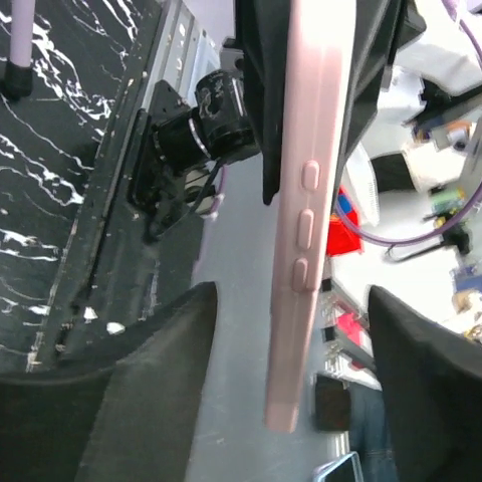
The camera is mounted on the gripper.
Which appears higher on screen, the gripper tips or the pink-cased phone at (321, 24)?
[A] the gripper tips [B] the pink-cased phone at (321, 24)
B
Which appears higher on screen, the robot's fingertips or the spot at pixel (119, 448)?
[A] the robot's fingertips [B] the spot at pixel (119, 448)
A
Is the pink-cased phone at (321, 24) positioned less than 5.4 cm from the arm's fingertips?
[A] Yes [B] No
B
